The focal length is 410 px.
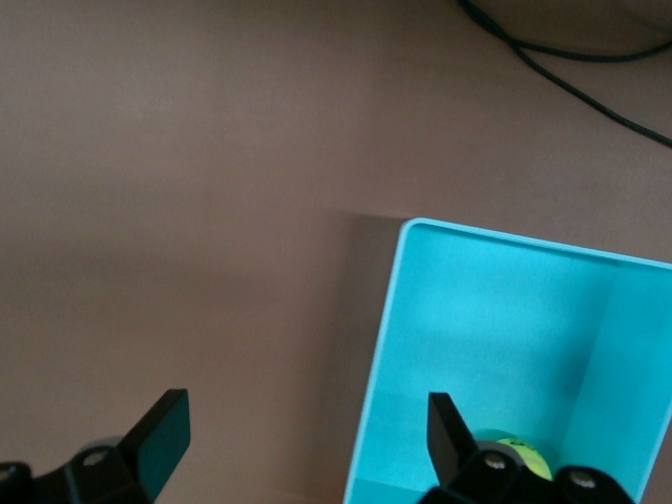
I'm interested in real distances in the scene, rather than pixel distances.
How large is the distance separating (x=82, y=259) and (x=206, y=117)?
7.68 inches

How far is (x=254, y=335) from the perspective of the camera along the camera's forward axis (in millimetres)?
417

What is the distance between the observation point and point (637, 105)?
36.2 centimetres

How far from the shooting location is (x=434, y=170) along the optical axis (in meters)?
0.380

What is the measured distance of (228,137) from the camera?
38.5 cm

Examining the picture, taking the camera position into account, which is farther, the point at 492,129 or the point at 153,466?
the point at 492,129

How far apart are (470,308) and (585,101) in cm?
21.6

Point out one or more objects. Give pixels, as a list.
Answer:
- black cable [570,56]
- ball [523,455]

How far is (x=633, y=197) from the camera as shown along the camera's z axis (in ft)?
1.231

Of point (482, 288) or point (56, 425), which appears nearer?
point (482, 288)

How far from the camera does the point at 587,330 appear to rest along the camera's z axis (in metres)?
0.400

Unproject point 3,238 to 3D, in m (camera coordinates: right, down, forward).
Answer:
(-0.343, -0.015, 0.412)

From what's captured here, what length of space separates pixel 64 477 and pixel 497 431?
420 millimetres

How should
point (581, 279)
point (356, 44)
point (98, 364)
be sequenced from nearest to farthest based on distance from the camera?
point (356, 44), point (581, 279), point (98, 364)

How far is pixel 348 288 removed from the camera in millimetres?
404

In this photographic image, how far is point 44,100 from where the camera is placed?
38.7 cm

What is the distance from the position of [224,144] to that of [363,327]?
8.83 inches

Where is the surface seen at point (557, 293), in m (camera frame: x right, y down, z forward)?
(0.214, 0.039, 0.396)
